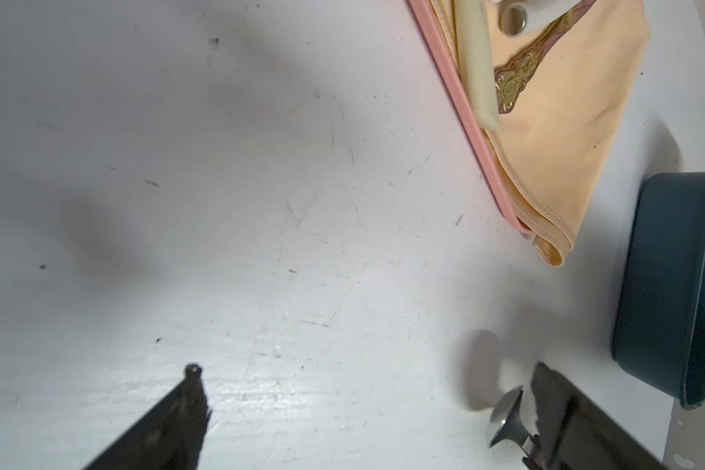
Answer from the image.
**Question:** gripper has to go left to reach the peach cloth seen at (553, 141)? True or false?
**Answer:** false

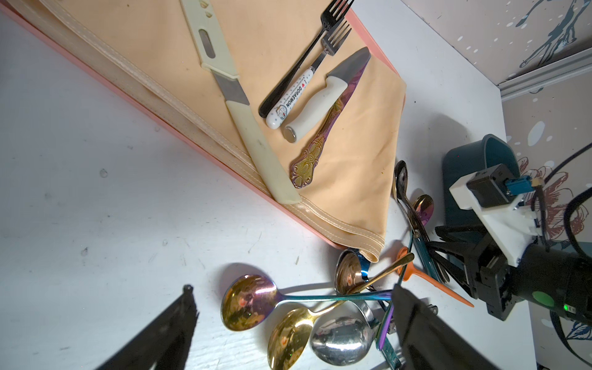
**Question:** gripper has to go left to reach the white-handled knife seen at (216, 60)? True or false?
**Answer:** true

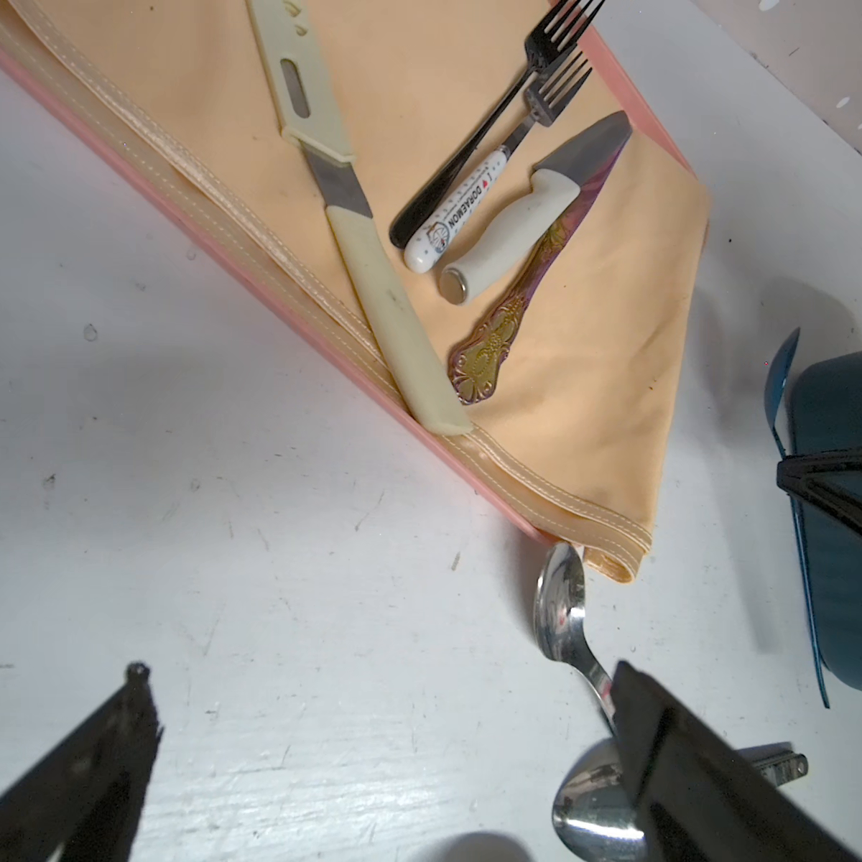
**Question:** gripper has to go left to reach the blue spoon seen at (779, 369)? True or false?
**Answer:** false

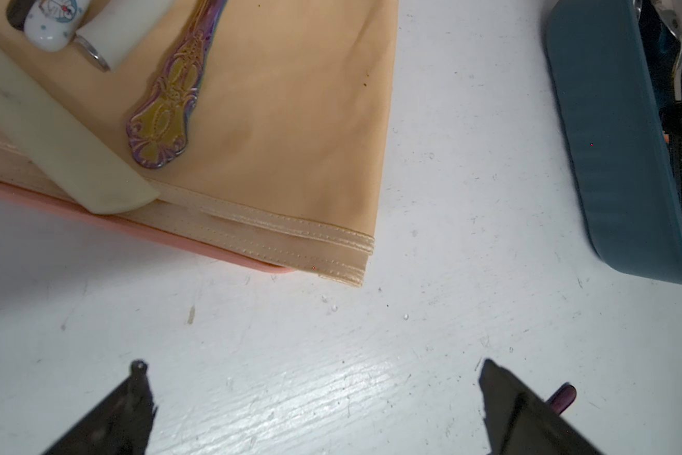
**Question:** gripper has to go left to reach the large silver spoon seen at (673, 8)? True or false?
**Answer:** false

